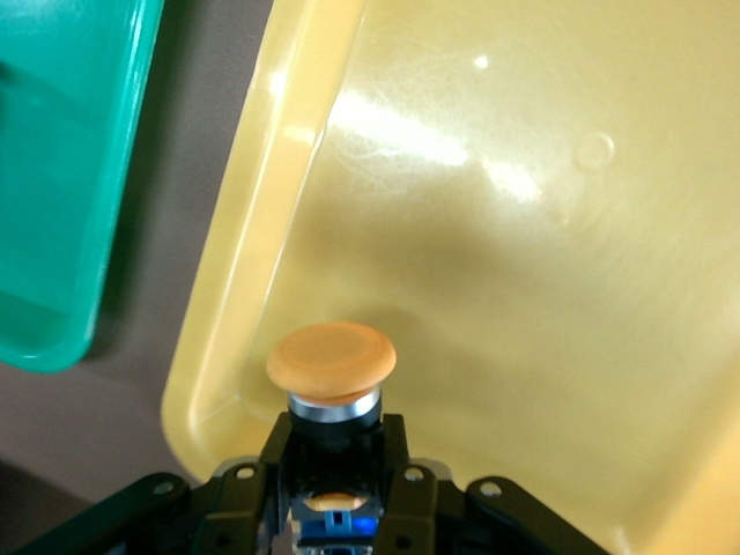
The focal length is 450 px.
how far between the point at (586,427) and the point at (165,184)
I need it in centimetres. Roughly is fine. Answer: 22 cm
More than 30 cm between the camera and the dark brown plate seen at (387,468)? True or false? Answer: I can't see the dark brown plate here.
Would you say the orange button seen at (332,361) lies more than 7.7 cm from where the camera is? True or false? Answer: true
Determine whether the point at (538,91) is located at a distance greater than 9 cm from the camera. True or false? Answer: true
